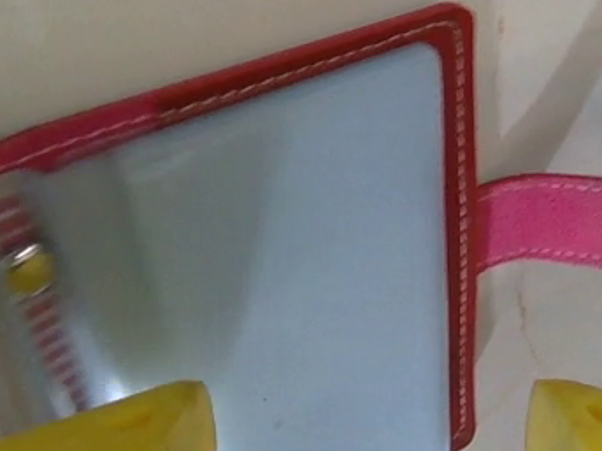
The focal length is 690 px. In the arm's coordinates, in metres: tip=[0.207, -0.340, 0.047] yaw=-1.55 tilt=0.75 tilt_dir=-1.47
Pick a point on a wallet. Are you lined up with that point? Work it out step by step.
Wallet: at (274, 229)
Spot straight below the gripper: (278, 345)
Error right in the picture ≈ 0.001 m
Error up in the picture ≈ 0.020 m
Picture right, in the arm's axes = (cos(yaw), sin(yaw)) = (cos(-1.55), sin(-1.55)) = (0.021, -1.000)
Picture up, in the arm's axes = (-sin(yaw), cos(yaw)) = (1.000, 0.021)
Move = error right × picture right + error up × picture up = 0.001 × (0.021, -1.000) + 0.020 × (1.000, 0.021) = (0.020, -0.001) m
Target = tip + move = (0.207, -0.340) + (0.020, -0.001) = (0.227, -0.341) m
Distance to move = √(0.020² + (-0.001)²) = 0.02002 m
Lined up (within 0.02 m)? 0.02002 ≥ 0.02, so no
